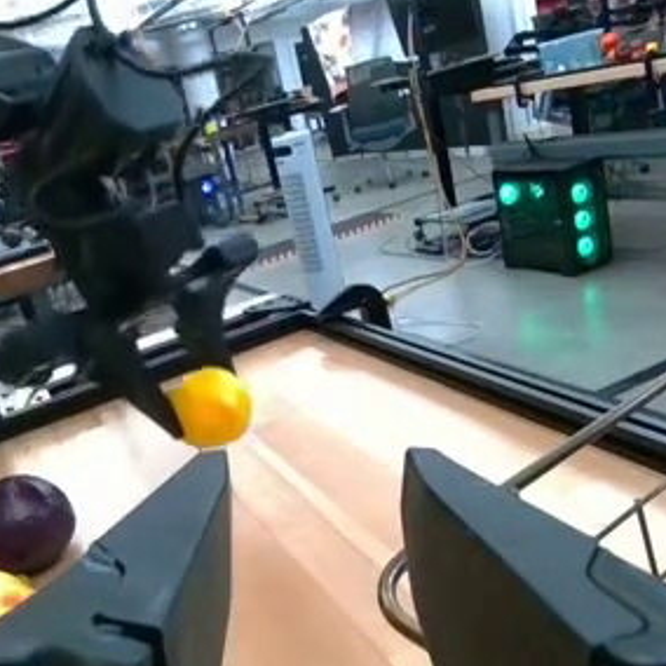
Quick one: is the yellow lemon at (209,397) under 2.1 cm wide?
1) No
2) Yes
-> 1
